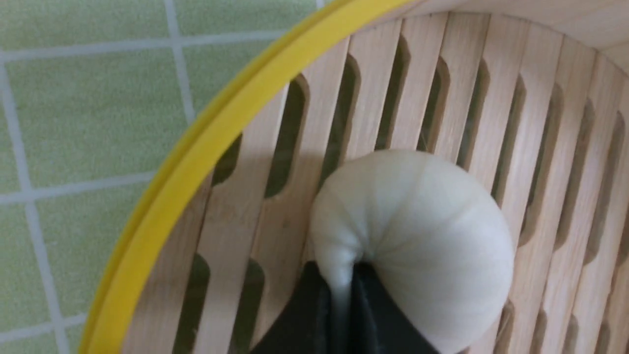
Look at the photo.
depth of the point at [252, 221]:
122 millimetres
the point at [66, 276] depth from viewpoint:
124 millimetres
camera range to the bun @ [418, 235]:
107 millimetres
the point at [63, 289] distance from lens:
124 millimetres
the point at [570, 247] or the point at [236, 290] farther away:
the point at [570, 247]
